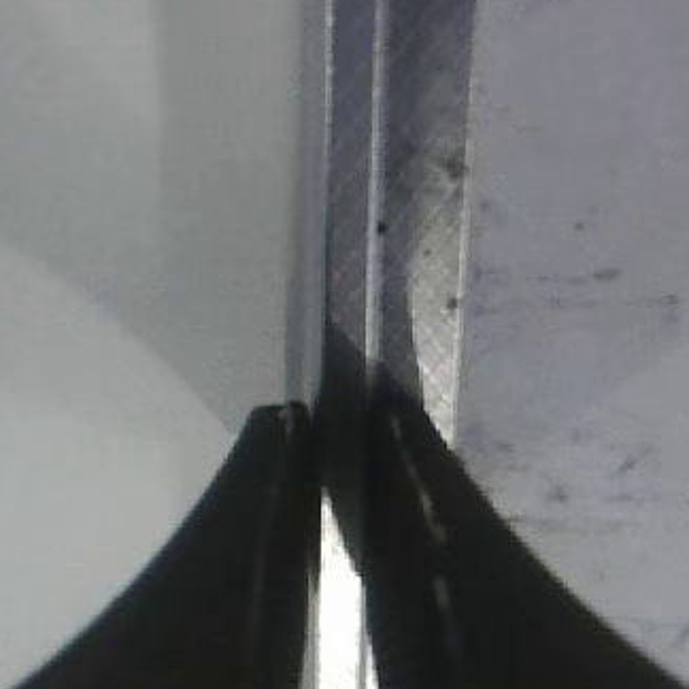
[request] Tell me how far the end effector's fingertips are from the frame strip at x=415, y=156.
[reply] ~0.042 m
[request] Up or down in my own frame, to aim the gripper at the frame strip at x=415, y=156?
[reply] up
